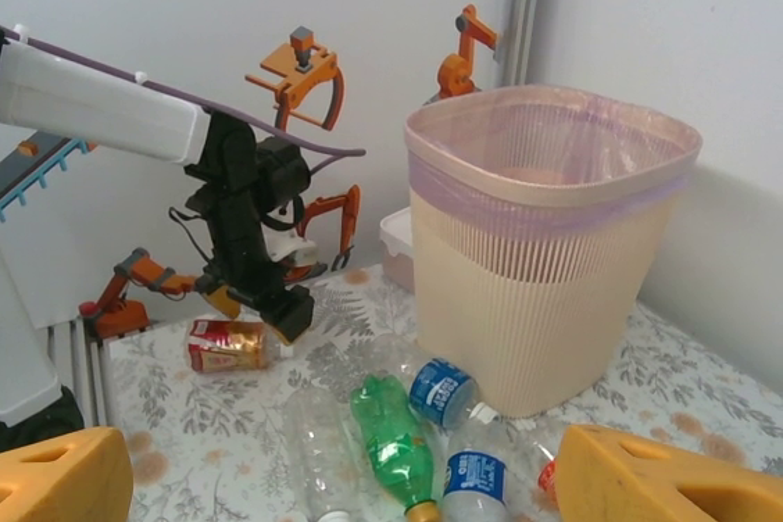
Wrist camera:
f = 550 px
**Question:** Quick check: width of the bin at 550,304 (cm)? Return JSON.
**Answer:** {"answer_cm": 25.0}

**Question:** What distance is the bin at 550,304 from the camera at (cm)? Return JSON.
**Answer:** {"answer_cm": 50.6}

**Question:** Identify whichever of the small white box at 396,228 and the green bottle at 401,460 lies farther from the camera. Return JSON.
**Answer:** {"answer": "small white box"}

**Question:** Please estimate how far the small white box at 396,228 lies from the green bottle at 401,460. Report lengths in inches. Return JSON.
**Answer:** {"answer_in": 15.0}

